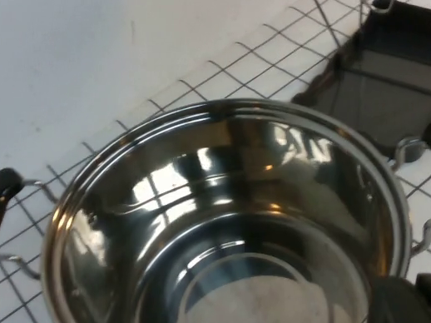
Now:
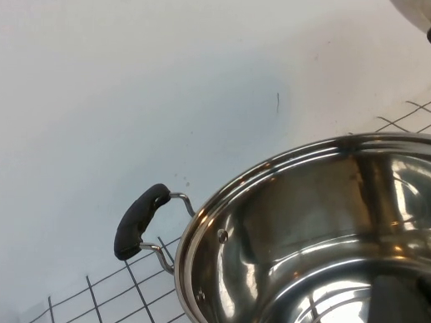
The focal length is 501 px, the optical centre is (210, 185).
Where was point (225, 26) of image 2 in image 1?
out of view
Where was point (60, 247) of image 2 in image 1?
out of view
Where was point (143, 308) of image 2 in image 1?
[4, 280]
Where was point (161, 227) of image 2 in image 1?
hidden
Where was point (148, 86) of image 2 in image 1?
out of view
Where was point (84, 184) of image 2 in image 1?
out of view
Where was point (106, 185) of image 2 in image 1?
out of view
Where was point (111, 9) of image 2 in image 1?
out of view
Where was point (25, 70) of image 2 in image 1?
out of view
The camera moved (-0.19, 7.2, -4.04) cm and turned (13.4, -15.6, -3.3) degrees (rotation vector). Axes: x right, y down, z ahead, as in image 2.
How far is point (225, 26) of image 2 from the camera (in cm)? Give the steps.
Match in image 1: out of view, so can't triangulate
Depth by eye ≈ 57.2 cm
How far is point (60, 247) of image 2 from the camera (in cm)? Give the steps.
Match in image 1: out of view, so can't triangulate
Depth by eye ≈ 59.6 cm
